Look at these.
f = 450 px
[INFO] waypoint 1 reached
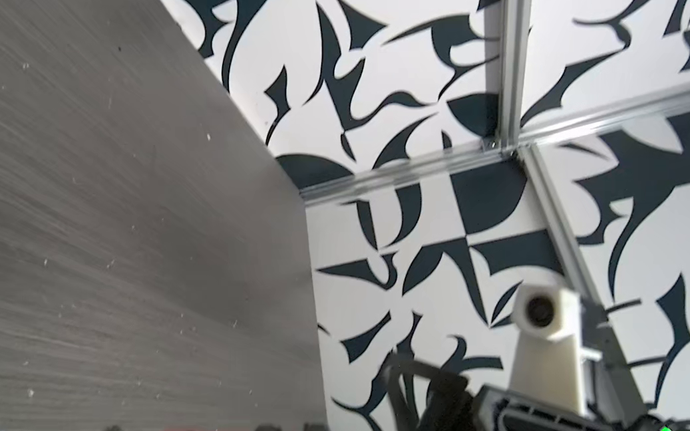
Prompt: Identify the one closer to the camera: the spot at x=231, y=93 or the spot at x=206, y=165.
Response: When the spot at x=231, y=93 and the spot at x=206, y=165 are compared by distance to the camera, the closer is the spot at x=206, y=165.

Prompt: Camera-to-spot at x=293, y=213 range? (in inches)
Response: The spot at x=293, y=213 sits 32.6 in from the camera.

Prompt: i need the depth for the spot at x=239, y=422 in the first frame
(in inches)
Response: The camera's distance to the spot at x=239, y=422 in the first frame comes out to 18.2 in.

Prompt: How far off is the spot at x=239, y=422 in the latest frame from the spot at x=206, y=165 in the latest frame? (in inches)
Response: The spot at x=239, y=422 in the latest frame lies at a distance from the spot at x=206, y=165 in the latest frame of about 10.6 in.

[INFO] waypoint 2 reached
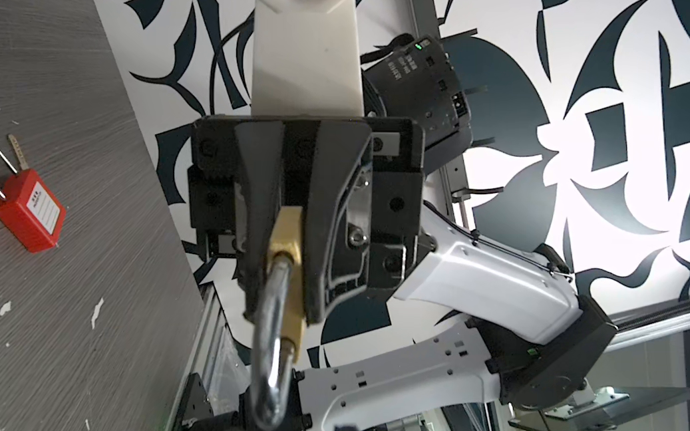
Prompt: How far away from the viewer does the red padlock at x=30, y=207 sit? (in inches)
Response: From the viewpoint of this photo, the red padlock at x=30, y=207 is 11.5 in away.

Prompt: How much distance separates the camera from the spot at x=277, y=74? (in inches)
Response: The z-distance from the camera to the spot at x=277, y=74 is 7.0 in.

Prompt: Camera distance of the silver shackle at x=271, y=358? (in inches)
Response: From the lens, the silver shackle at x=271, y=358 is about 4.1 in away.

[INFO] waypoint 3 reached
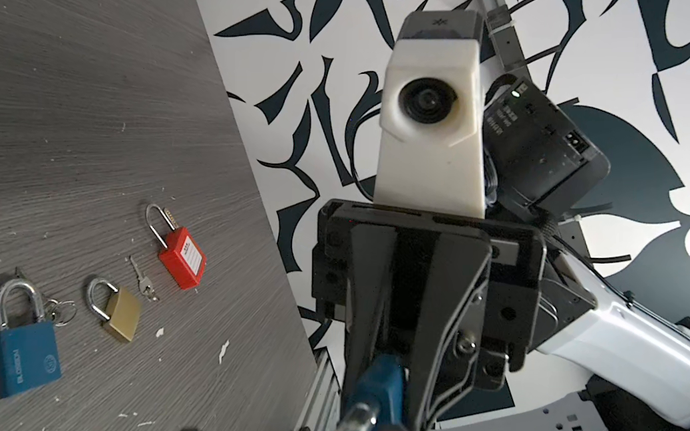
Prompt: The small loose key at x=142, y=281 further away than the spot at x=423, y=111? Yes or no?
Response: yes

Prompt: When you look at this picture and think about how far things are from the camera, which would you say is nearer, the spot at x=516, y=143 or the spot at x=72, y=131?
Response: Of the spot at x=516, y=143 and the spot at x=72, y=131, nearest the camera position is the spot at x=516, y=143.

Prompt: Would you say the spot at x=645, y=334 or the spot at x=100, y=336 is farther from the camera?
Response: Of the spot at x=645, y=334 and the spot at x=100, y=336, the camera is farther from the spot at x=645, y=334.

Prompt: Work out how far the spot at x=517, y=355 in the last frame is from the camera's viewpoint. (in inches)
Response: Relative to the camera, the spot at x=517, y=355 in the last frame sits at a depth of 8.4 in.

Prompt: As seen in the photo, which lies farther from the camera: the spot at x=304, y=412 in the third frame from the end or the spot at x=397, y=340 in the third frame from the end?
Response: For the spot at x=304, y=412 in the third frame from the end versus the spot at x=397, y=340 in the third frame from the end, the deeper object is the spot at x=397, y=340 in the third frame from the end.

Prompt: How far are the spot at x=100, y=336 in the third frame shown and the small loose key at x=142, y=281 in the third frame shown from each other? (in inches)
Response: Between the spot at x=100, y=336 in the third frame shown and the small loose key at x=142, y=281 in the third frame shown, the distance is 2.8 in.

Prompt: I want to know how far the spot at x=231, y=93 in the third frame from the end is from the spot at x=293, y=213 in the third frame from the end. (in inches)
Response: The 3D distance between the spot at x=231, y=93 in the third frame from the end and the spot at x=293, y=213 in the third frame from the end comes to 9.5 in.

